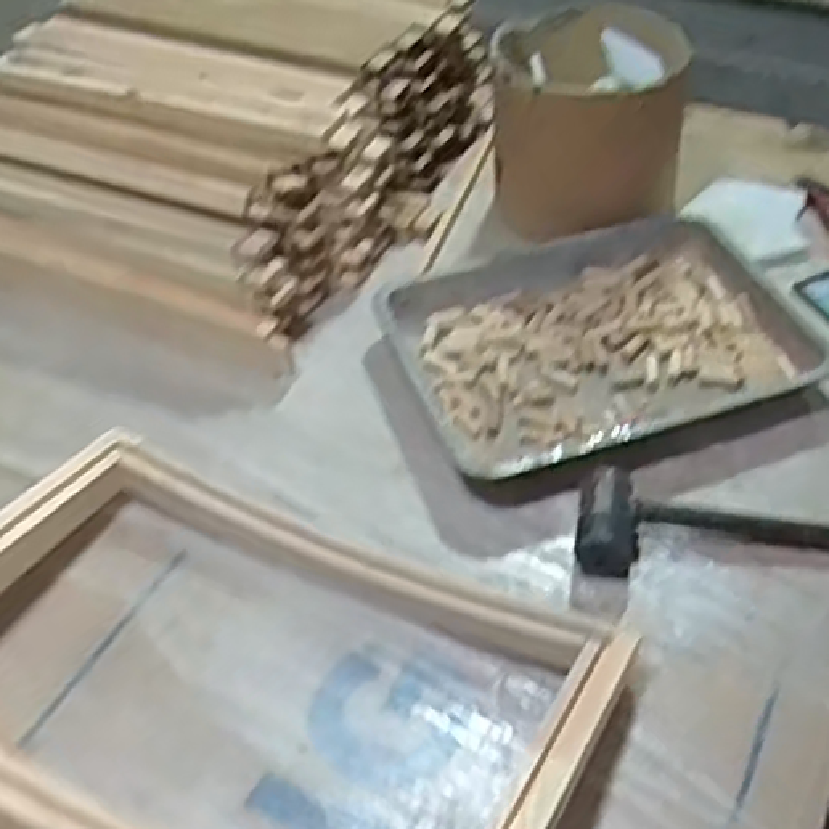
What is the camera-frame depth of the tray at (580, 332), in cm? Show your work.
Edge pixels: (416, 394), (773, 287)
Physical size across the line of sight ≈ 36.8 cm
Apparent size = √((773 - 416)² + (394 - 287)²) = 373 px
Focal length ≈ 1080 px
Depth = focal length × physical size / apparent size = 1080 × 36.8 / 373 = 106.6 cm
